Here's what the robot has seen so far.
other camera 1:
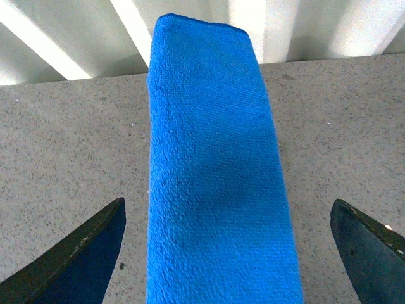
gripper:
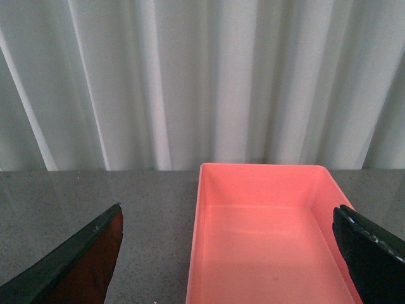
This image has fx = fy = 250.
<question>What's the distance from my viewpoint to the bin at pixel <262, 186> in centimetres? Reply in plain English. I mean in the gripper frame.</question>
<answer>52.3cm from the camera.</answer>
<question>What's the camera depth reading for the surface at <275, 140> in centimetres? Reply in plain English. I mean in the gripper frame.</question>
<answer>The surface at <275, 140> sits about 65.4cm away.</answer>
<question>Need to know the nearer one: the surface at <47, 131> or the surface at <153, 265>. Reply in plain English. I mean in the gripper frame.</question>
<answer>The surface at <153, 265>, I think.</answer>
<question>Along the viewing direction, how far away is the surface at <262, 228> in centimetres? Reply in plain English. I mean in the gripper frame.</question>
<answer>Somewhere near 49.0cm.</answer>
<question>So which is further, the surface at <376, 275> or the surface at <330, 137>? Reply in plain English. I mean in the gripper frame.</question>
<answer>The surface at <330, 137> lies farther out.</answer>
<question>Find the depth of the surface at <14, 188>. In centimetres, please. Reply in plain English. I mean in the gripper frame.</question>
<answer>The camera is 60.8cm from the surface at <14, 188>.</answer>
